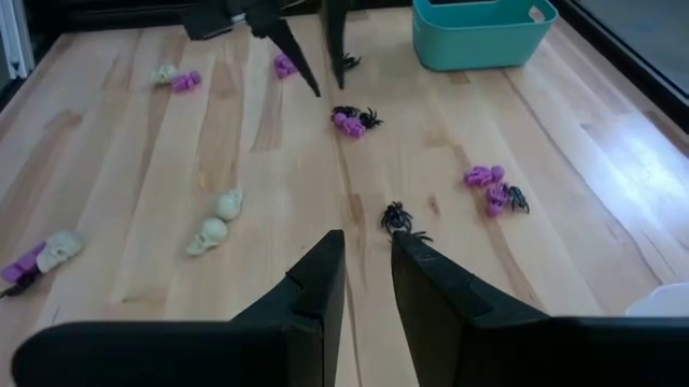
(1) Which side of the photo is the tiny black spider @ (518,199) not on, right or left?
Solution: left
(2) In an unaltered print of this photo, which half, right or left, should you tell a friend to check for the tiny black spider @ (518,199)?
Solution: right
